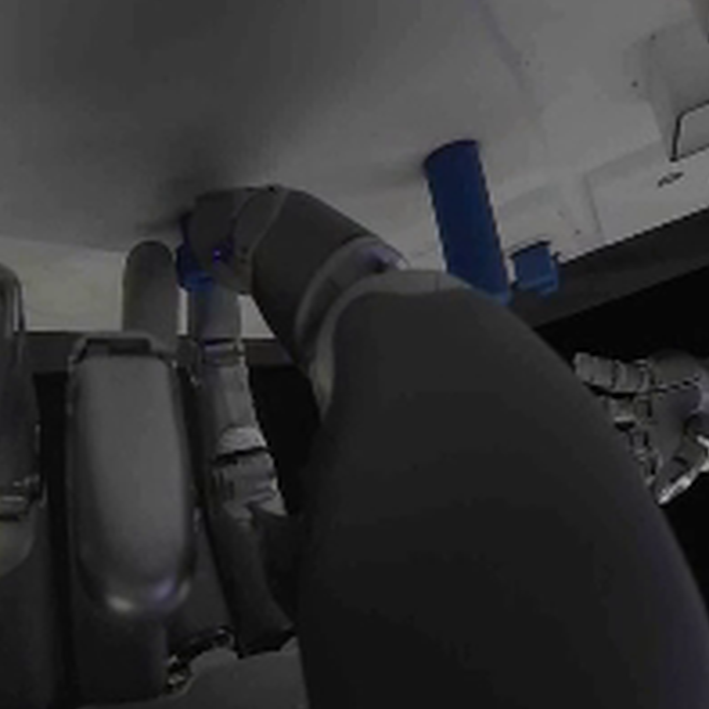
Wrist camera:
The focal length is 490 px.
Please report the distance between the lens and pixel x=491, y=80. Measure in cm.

10.1cm

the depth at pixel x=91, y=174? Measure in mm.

89mm

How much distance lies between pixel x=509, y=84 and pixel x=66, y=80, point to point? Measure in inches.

3.7in

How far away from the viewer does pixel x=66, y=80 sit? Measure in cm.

6.5cm

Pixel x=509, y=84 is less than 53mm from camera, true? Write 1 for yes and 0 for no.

0

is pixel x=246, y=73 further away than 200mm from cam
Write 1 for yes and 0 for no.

0

